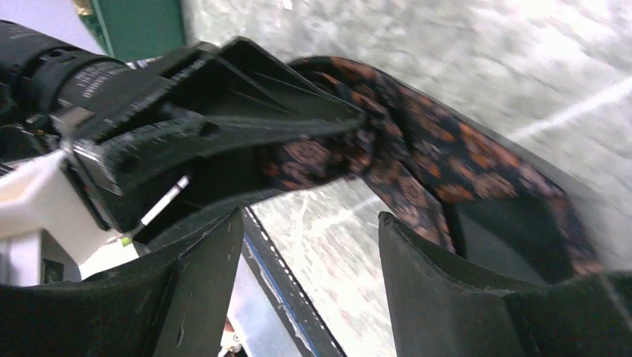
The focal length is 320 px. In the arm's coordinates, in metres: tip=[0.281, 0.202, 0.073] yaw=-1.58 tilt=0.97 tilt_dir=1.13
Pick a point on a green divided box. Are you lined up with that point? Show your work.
Green divided box: at (135, 26)
Where the gripper would land, going straight down: (397, 178)
Error right in the picture ≈ -0.329 m
Error up in the picture ≈ 0.062 m
Picture right, in the arm's axes = (cos(yaw), sin(yaw)) = (cos(-1.58), sin(-1.58)) = (-0.009, -1.000)
Picture up, in the arm's axes = (-sin(yaw), cos(yaw)) = (1.000, -0.009)
Move = error right × picture right + error up × picture up = -0.329 × (-0.009, -1.000) + 0.062 × (1.000, -0.009) = (0.065, 0.328) m
New position = tip + move = (0.281, 0.202) + (0.065, 0.328) = (0.346, 0.530) m
Length of the move = √(0.065² + 0.328²) = 0.334 m
Lined up (within 0.02 m)? 0.334 ≥ 0.02, so no
